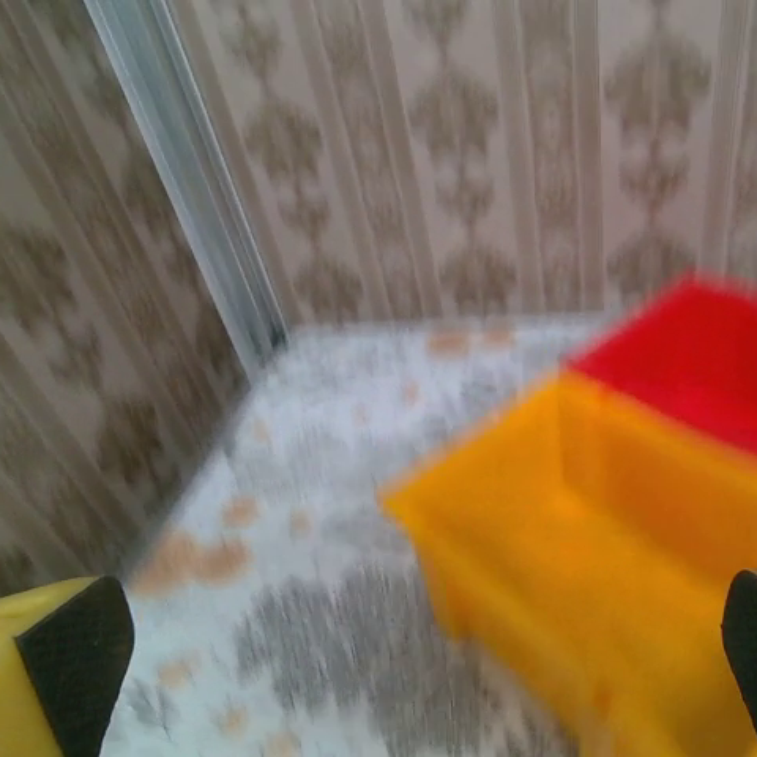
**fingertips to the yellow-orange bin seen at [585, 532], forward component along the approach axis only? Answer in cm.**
Something like 19.1 cm.

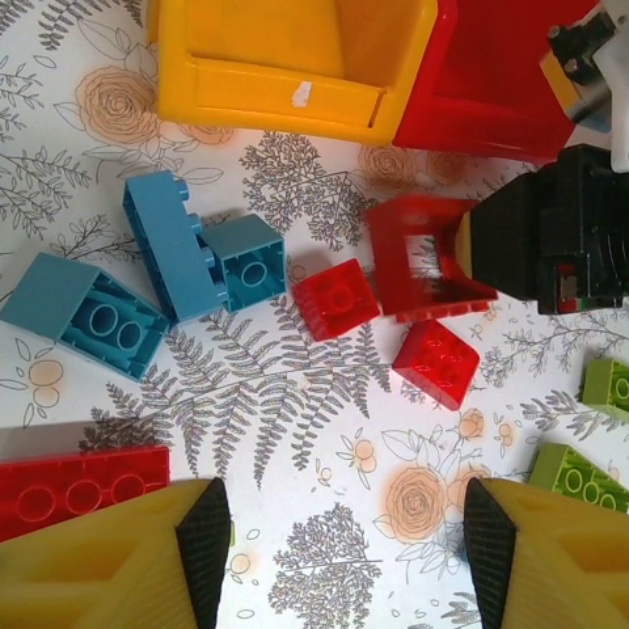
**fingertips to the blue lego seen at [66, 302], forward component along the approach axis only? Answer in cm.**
Something like 10.3 cm.

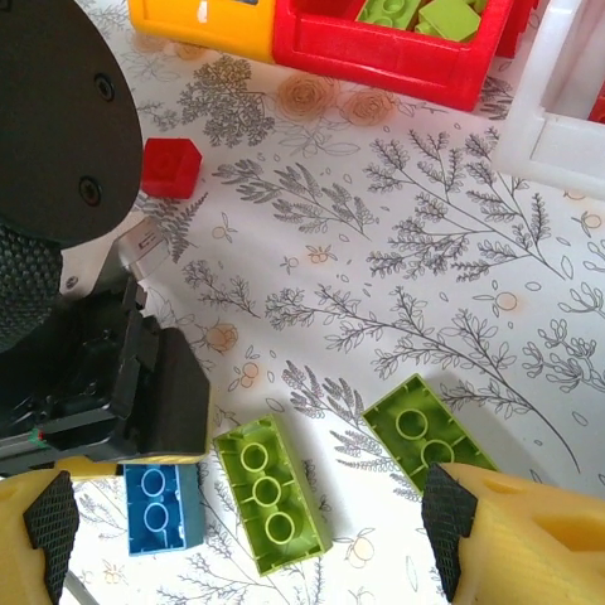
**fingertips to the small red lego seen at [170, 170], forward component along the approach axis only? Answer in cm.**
Something like 23.7 cm.

